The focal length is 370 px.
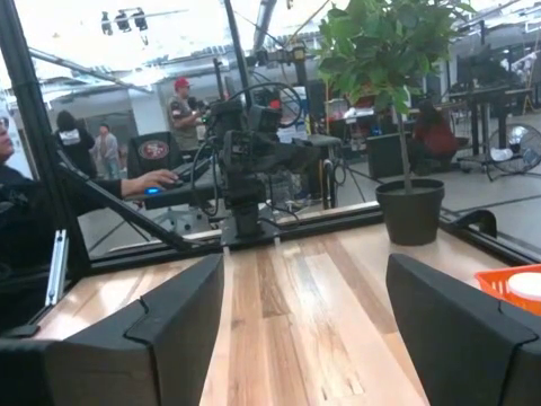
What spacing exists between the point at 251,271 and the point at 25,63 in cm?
56.6

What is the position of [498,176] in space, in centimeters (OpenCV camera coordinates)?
(247.0, -28.6, 393.9)

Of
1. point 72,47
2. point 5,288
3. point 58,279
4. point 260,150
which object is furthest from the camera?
point 72,47

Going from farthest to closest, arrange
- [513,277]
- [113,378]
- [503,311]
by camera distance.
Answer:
1. [513,277]
2. [503,311]
3. [113,378]

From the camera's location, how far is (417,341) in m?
0.088

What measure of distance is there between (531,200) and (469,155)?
125.3cm

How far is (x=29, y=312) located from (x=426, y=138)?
4348 millimetres

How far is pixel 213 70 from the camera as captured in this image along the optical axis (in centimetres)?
398.5

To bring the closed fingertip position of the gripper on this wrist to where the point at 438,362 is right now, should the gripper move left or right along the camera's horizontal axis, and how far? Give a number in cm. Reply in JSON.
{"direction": "right", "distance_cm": 2.6}

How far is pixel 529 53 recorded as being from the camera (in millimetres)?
4246

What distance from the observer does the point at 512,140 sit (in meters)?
3.923

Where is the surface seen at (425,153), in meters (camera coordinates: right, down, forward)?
(1.828, -0.577, 4.317)

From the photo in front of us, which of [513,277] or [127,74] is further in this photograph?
[127,74]

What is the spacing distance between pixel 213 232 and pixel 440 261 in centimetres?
49.3

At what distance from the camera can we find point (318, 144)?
2.077 ft

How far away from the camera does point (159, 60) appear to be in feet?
12.827

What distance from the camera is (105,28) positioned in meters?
3.792

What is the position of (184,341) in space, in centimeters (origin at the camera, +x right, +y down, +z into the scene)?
(-1.7, 2.7, 7.2)

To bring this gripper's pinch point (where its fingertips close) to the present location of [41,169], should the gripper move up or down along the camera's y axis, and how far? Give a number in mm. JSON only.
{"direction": "up", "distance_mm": 83}

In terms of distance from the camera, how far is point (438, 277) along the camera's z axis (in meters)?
0.087

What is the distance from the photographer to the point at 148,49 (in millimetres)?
3880

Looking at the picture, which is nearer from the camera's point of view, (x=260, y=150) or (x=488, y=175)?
(x=260, y=150)

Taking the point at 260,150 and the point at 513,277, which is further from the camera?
the point at 260,150

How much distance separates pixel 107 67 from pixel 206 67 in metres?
1.040

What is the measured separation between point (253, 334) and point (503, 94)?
4618 millimetres

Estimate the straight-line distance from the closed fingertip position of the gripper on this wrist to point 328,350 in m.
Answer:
0.334

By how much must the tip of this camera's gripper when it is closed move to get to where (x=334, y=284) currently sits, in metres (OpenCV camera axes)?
(0.085, 0.104, 0.442)
